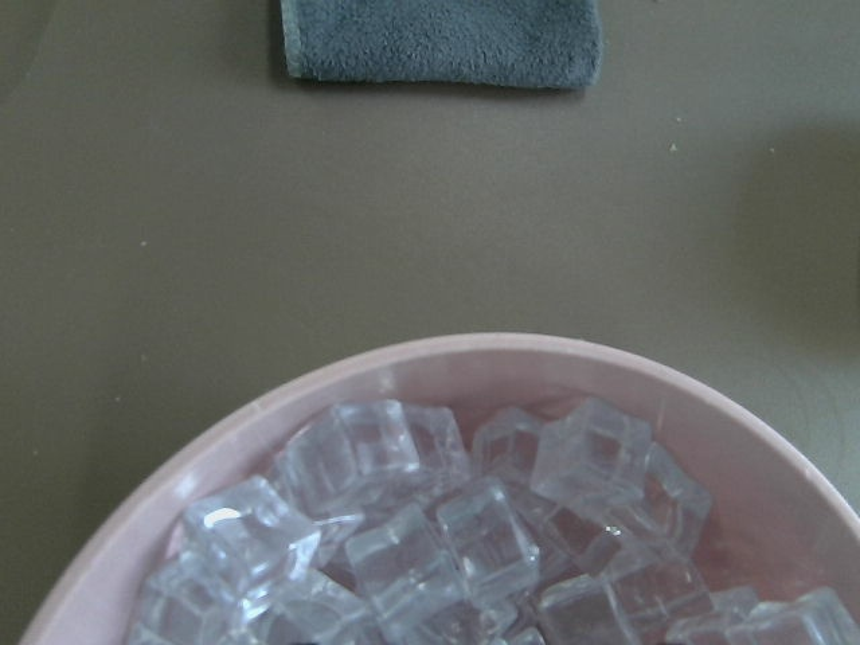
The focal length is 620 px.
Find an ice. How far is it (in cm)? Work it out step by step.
Pixel: (497, 554)
Edges: (465, 492), (512, 591)
Apparent size = sqrt((512 - 465)^2 + (591 - 492)^2) = 110 px
Physical size: about 3.1 cm
Distance = focal length * physical size / apparent size = 620 * 3.1 / 110 = 17.5 cm
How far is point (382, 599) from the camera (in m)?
0.17
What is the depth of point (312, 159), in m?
0.23
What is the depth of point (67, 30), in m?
0.23
